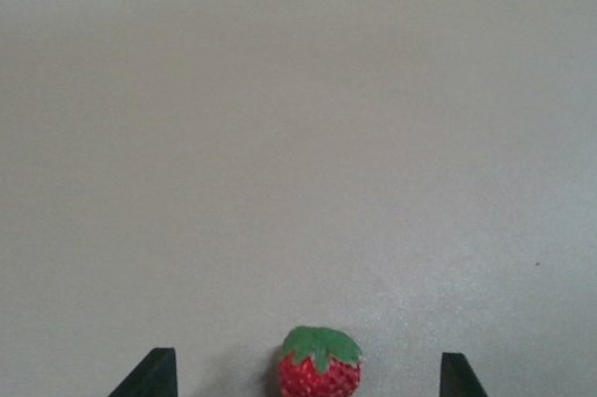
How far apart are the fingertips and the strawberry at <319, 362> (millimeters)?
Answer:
I'd put it at 12mm.
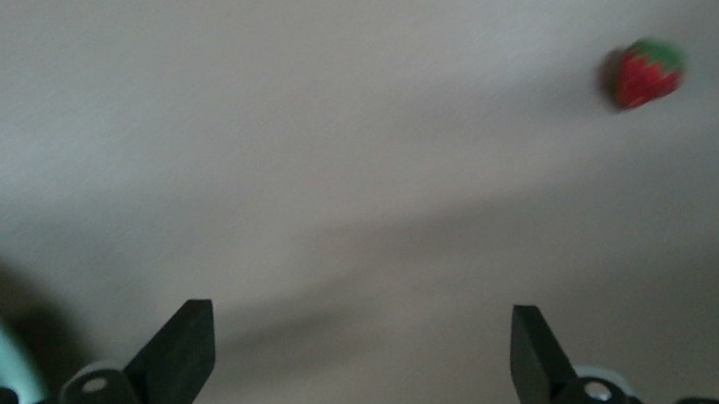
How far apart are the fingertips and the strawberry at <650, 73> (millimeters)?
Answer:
I'd put it at 190mm.
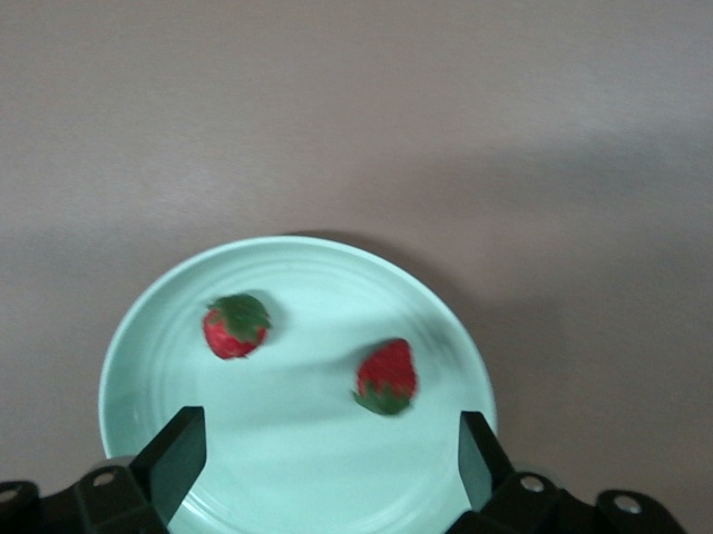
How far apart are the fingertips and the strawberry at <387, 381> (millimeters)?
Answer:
I'd put it at 47mm.
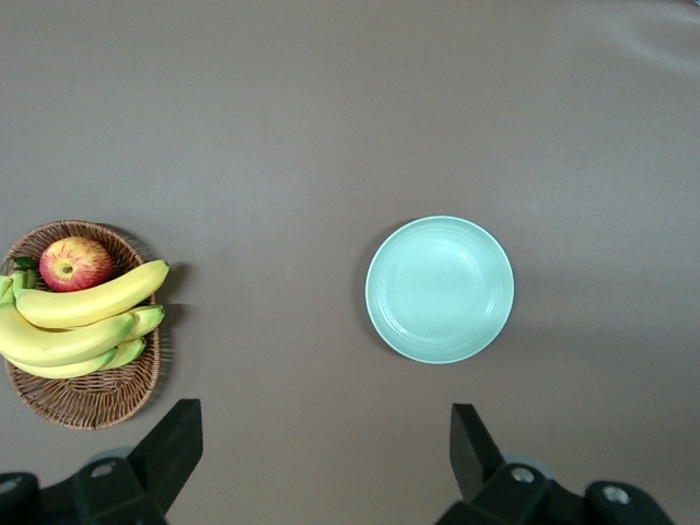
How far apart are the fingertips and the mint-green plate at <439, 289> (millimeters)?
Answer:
I'd put it at 442mm.
